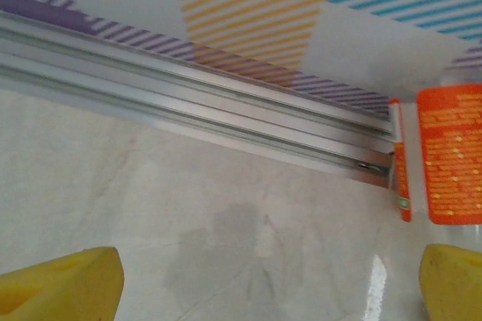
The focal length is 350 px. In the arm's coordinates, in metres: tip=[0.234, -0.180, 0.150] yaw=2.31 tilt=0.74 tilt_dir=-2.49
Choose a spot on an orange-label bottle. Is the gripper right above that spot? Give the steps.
Orange-label bottle: pixel (461, 152)
Going straight down, the gripper lands at: (252, 246)
Offset right in the picture ≈ 0.110 m
Offset up in the picture ≈ 0.049 m
Picture right, in the arm's axes = (cos(yaw), sin(yaw)) = (cos(2.31), sin(2.31)) = (-0.674, 0.739)
Picture up, in the arm's axes = (-sin(yaw), cos(yaw)) = (-0.739, -0.674)
Move = offset right × picture right + offset up × picture up = 0.110 × (-0.674, 0.739) + 0.049 × (-0.739, -0.674) = (-0.110, 0.048) m
New position = tip + move = (0.234, -0.180) + (-0.110, 0.048) = (0.124, -0.132) m
Length of the move = √((-0.110)² + 0.048²) = 0.120 m
Lined up (within 0.02 m)? 0.120 ≥ 0.02, so no
